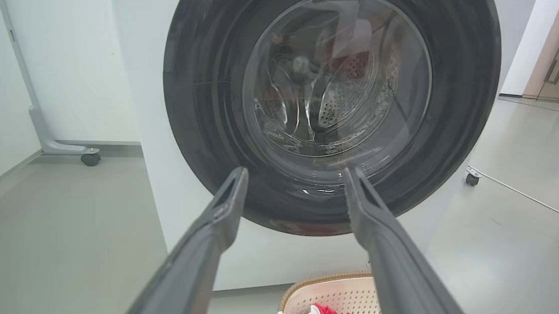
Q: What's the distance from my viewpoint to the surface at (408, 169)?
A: Around 43.1 centimeters.
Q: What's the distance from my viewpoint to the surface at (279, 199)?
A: Around 43.6 centimeters.
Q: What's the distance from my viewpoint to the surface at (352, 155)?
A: Around 45.4 centimeters.
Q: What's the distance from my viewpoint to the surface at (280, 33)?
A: Around 33.9 centimeters.
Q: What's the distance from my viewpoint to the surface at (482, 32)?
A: Around 32.1 centimeters.
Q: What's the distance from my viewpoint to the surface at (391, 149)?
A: Around 43.7 centimeters.
